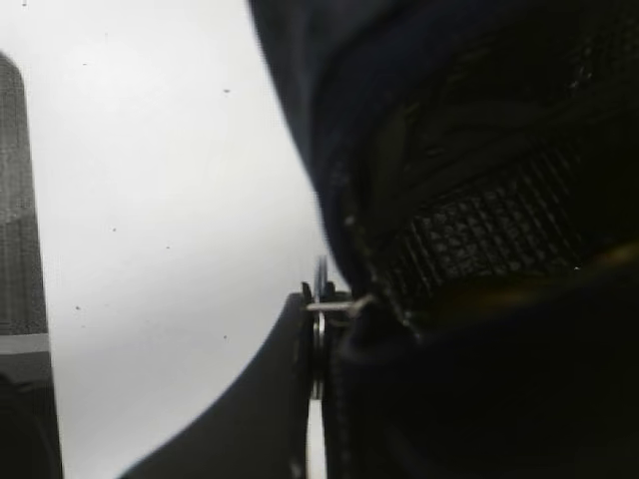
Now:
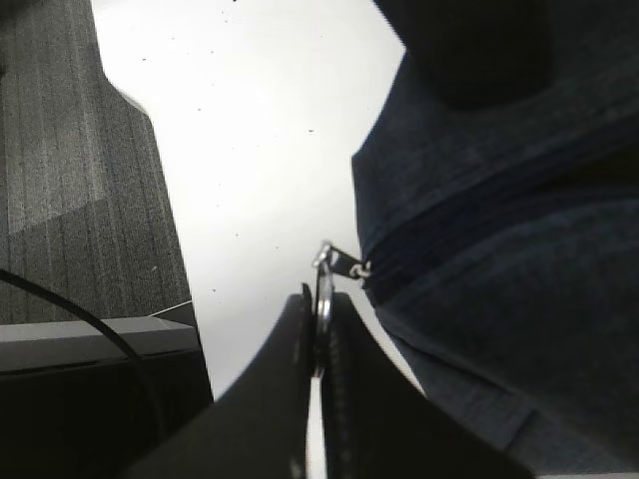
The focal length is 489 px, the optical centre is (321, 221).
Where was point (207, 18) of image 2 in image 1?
out of view
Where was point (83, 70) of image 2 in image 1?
hidden
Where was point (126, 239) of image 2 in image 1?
hidden
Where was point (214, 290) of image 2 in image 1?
[78, 308]
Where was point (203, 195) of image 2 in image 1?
[77, 178]
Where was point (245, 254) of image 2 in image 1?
[125, 258]
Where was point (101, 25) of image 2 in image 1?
out of view
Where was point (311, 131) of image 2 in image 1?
[226, 92]
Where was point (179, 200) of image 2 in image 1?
[45, 185]
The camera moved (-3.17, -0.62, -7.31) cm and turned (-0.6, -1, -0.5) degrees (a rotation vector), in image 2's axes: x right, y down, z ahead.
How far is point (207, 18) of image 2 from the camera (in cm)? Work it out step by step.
In image 1: out of view, so can't triangulate
Estimated depth ≈ 34.7 cm
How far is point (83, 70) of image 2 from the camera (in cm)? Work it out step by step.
In image 1: hidden, so can't triangulate
Estimated depth ≈ 148.6 cm
